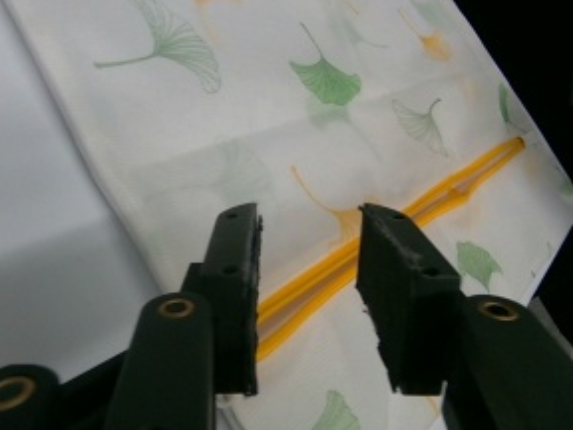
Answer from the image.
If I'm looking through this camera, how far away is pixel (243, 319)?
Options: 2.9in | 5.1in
2.9in
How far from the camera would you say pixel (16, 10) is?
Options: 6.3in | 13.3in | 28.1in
6.3in
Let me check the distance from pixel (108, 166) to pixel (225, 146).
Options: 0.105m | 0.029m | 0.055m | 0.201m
0.055m
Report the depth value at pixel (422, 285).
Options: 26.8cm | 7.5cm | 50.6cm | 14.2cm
7.5cm
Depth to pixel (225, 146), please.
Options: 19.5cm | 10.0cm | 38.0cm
19.5cm
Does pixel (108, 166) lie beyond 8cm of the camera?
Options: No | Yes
Yes
